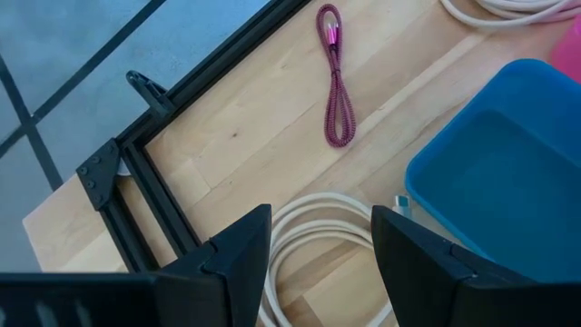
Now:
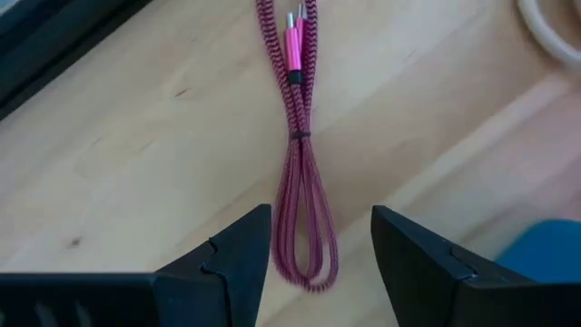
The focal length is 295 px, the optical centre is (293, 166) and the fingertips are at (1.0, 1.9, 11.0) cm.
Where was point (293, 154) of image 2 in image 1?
[333, 81]
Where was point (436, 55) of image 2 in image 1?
[403, 35]
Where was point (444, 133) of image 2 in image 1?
[412, 69]
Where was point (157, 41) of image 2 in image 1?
[274, 48]
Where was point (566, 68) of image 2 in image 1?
[477, 30]
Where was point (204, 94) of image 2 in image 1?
[294, 65]
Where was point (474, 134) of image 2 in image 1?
[430, 68]
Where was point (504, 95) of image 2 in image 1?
[444, 48]
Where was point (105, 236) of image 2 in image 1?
[248, 131]
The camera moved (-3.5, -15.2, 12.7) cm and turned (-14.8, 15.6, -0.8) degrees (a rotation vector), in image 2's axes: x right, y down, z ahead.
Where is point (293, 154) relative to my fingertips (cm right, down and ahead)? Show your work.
In image 1: (333, 81)
Lens distortion: small
Corrected for the turn = (333, 81) rotated by (14.8, -15.6, 0.8) degrees = (254, -11)
Parallax in y = -11 − 154 = -165 px
Pixels from centre = -11 − 166 = -177 px
Depth = (focal length × move down − pixels from centre × move ahead) ÷ parallax = (295 × (-15.2) − (-177) × 12.7) ÷ (-165) = (-4484 − (-2247.9)) ÷ (-165) = -2236.1 ÷ (-165) = 13.6 cm
Right of the camera = (x − centre x) × depth ÷ focal length = (293 − 293) × 13.6 ÷ 295 = 0.0 cm
Down from the camera = (y − centre y) × depth ÷ focal length = (154 − 166) × 13.6 ÷ 295 = -0.6 cm
Offset = (right, down, depth) − fingertips = (0.0, -0.6, 13.6) − (1.0, 1.9, 11.0) = (-1.0, -2.5, 2.6) cm
Between the fingers? no
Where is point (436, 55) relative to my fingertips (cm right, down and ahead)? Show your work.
In image 1: (403, 35)
Lens distortion: small
Corrected for the turn = (403, 35) rotated by (14.8, -15.6, 0.8) degrees = (330, -56)
Parallax in y = -56 − 55 = -111 px
Pixels from centre = -56 − 166 = -222 px
Depth = (focal length × move down − pixels from centre × move ahead) ÷ parallax = (295 × (-15.2) − (-222) × 12.7) ÷ (-111) = (-4484 − (-2819.4)) ÷ (-111) = -1664.6 ÷ (-111) = 15.0 cm
Right of the camera = (x − centre x) × depth ÷ focal length = (436 − 293) × 15.0 ÷ 295 = 7.3 cm
Down from the camera = (y − centre y) × depth ÷ focal length = (55 − 166) × 15.0 ÷ 295 = -5.6 cm
Offset = (right, down, depth) − fingertips = (7.3, -5.6, 15.0) − (1.0, 1.9, 11.0) = (6.3, -7.5, 4.0) cm
Between the fingers? no
